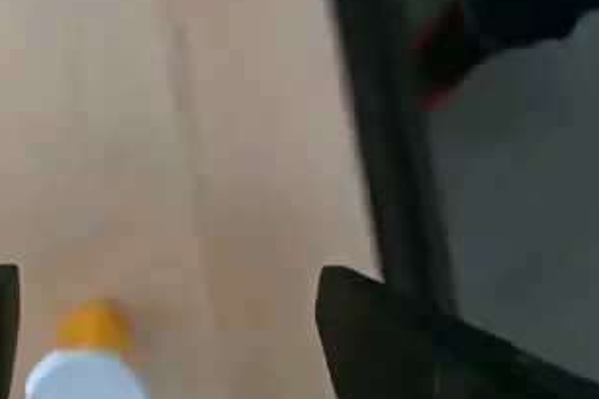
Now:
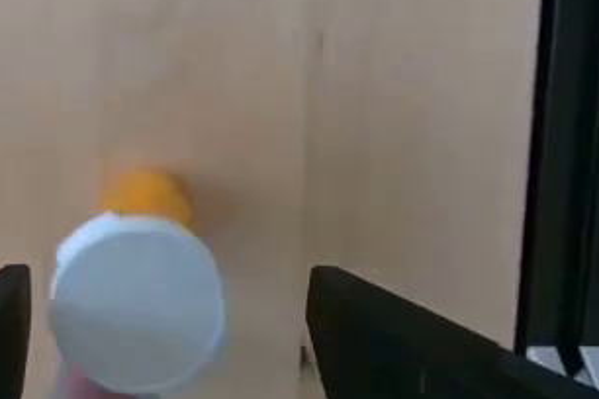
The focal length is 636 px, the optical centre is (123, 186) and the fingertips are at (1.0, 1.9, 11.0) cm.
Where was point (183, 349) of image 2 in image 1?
out of view
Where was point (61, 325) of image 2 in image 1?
out of view
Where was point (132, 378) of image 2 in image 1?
out of view
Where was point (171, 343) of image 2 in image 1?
out of view
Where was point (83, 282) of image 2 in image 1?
out of view
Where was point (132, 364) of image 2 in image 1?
out of view
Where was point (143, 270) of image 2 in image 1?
[87, 392]
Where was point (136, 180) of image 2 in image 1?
[81, 312]
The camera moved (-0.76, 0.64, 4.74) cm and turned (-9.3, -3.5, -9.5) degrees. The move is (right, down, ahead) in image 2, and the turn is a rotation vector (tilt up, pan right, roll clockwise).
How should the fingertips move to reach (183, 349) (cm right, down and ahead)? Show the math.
Same point in image 1: out of view, so can't triangulate
Depth by eye ≈ 9.3 cm
Right of the camera = (x - centre x) × depth / focal length = (183 - 123) × 9.3 / 636 = 0.9 cm
Down from the camera = (y - centre y) × depth / focal length = (349 - 186) × 9.3 / 636 = 2.4 cm
From the fingertips = (right, down, depth) - fingertips = (0.9, 2.4, 9.3) - (1.0, 1.9, 11.0) = (-0.1, 0.5, -1.7) cm
Is that point where the fingertips would close? yes
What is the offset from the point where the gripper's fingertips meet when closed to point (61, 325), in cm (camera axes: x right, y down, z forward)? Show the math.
Same point in image 1: out of view, so can't triangulate
Depth by eye ≈ 9.5 cm
Right of the camera = (x - centre x) × depth / focal length = (61 - 123) × 9.5 / 636 = -0.9 cm
Down from the camera = (y - centre y) × depth / focal length = (325 - 186) × 9.5 / 636 = 2.1 cm
From the fingertips = (right, down, depth) - fingertips = (-0.9, 2.1, 9.5) - (1.0, 1.9, 11.0) = (-1.9, 0.2, -1.5) cm
Is that point where the fingertips would close? yes
